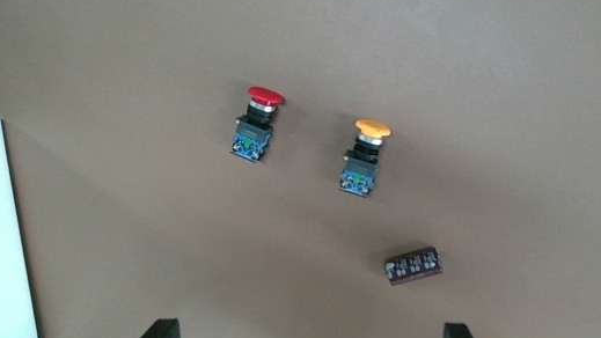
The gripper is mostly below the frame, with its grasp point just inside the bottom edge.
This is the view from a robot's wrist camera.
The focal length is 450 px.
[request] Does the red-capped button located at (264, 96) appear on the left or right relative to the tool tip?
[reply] left
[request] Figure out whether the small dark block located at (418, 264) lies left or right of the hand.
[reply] right
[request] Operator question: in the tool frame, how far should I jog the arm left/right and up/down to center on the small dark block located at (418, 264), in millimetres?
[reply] right 97 millimetres, then down 87 millimetres
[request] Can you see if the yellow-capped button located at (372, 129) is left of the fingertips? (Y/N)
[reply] N
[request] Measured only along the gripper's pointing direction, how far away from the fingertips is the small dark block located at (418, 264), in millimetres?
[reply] 339 millimetres
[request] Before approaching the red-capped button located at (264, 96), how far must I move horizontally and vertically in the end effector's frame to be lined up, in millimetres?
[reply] left 73 millimetres, then up 102 millimetres
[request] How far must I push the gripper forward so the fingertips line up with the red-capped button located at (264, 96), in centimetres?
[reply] 33.2 centimetres
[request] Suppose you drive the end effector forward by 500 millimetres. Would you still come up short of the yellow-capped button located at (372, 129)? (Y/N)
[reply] N
